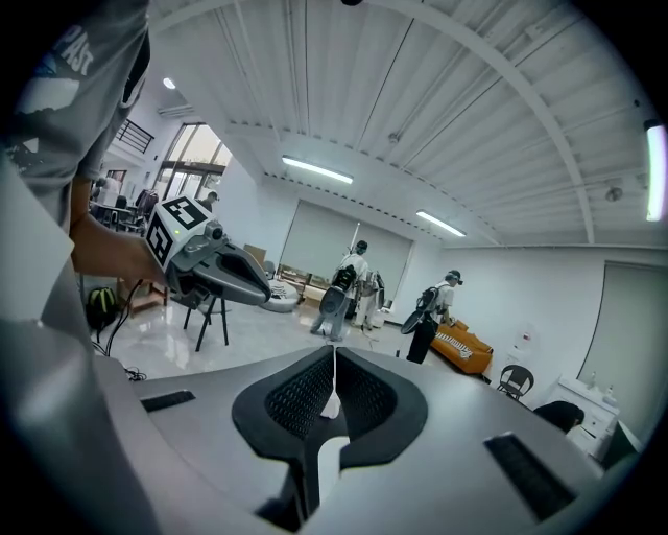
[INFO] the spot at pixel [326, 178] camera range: 9.9 feet
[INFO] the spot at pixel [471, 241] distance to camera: 10.4 feet
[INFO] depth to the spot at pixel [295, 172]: 10.3 feet
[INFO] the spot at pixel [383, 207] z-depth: 11.8 feet
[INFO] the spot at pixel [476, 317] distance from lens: 8.9 feet
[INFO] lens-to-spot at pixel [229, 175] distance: 11.1 feet
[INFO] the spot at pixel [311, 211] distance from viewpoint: 13.0 feet
